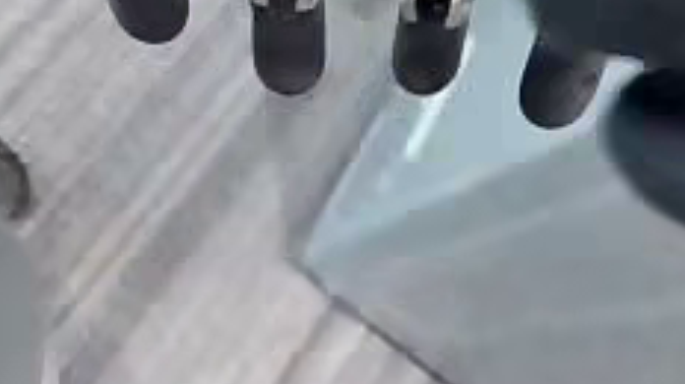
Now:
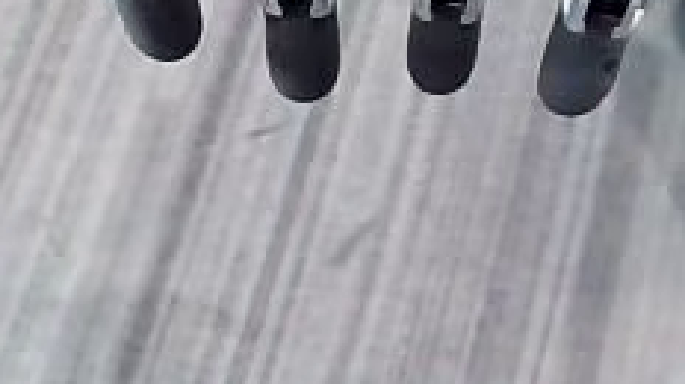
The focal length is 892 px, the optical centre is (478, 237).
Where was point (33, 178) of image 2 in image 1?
out of view
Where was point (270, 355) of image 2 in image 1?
out of view
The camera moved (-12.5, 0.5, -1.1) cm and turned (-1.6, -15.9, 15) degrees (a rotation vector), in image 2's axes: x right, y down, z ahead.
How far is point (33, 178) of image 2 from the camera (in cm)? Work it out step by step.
In image 1: out of view, so can't triangulate
Depth: about 60.1 cm
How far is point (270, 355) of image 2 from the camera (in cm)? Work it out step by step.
In image 1: out of view, so can't triangulate
Depth: about 58.8 cm
